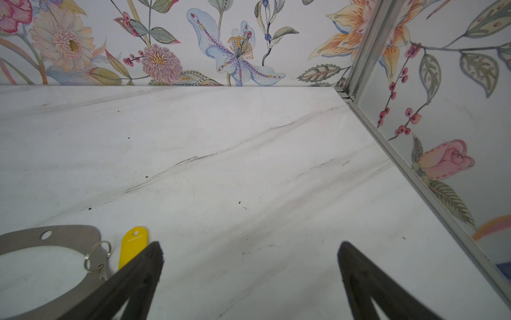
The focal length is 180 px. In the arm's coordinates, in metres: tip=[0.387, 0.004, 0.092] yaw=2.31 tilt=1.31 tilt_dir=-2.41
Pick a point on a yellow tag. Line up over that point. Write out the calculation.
Yellow tag: at (134, 243)
Spot straight below the gripper: (244, 294)
Offset right in the image ≈ -0.108 m
Offset up in the image ≈ 0.037 m
Image right, in the arm's axes = (cos(yaw), sin(yaw)) = (cos(2.31), sin(2.31)) = (-0.674, 0.739)
Image up, in the arm's axes = (-sin(yaw), cos(yaw)) = (-0.739, -0.674)
Move = offset right * image right + offset up * image up = -0.108 * (-0.674, 0.739) + 0.037 * (-0.739, -0.674) = (0.045, -0.105) m
Goal = tip + move = (0.387, 0.004) + (0.045, -0.105) = (0.432, -0.101) m
Length of the move = sqrt(0.045^2 + (-0.105)^2) = 0.114 m
Lined up before the move (within 0.02 m)? 0.114 >= 0.02, so no
